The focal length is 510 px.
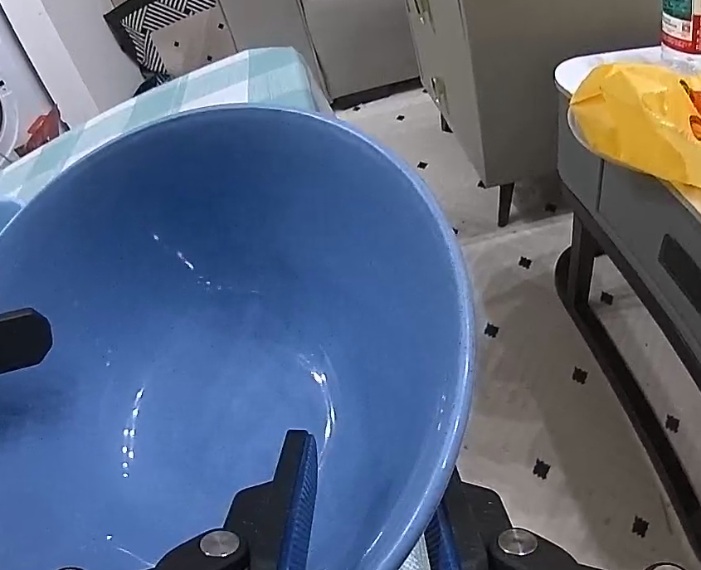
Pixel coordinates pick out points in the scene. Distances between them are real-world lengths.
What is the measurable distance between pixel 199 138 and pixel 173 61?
1981mm

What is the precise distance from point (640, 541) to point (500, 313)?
15.77 inches

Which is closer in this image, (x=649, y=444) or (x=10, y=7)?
(x=649, y=444)

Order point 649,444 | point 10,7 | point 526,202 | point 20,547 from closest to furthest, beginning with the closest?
point 20,547 → point 649,444 → point 526,202 → point 10,7

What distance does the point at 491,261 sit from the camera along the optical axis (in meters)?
0.834

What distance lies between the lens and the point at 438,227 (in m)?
0.118

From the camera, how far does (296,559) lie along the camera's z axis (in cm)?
8.0

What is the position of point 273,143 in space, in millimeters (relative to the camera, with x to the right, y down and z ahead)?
(-25, -46, 159)

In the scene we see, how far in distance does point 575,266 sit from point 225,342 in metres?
0.593

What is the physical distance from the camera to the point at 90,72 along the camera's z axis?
1.389 m

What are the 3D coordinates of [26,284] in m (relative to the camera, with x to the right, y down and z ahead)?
(-0.118, -0.002, 0.159)

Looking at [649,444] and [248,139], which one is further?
[649,444]

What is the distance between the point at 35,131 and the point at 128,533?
1426mm

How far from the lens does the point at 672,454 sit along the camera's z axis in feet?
1.724

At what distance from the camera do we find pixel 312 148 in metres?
0.152

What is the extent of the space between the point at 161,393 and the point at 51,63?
1557 mm

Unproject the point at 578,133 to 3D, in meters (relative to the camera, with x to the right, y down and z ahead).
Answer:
(0.216, -0.148, 0.437)

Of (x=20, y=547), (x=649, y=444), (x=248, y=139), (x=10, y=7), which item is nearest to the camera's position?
(x=20, y=547)

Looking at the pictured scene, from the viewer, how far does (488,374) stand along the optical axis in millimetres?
697

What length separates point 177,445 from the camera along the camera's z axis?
0.174 metres

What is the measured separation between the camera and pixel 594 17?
0.575m

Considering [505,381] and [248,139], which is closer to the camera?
[248,139]

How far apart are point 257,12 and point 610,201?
951mm
